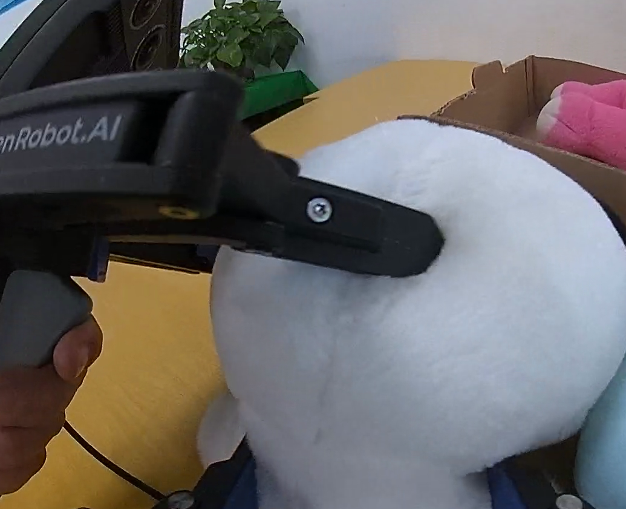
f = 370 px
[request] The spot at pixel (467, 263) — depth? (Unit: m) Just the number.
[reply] 0.086
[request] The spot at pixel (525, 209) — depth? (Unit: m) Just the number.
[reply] 0.089
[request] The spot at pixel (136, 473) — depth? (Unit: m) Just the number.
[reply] 0.164
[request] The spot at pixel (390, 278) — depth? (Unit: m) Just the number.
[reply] 0.088
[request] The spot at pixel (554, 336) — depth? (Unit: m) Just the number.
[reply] 0.075
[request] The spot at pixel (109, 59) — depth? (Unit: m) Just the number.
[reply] 0.110
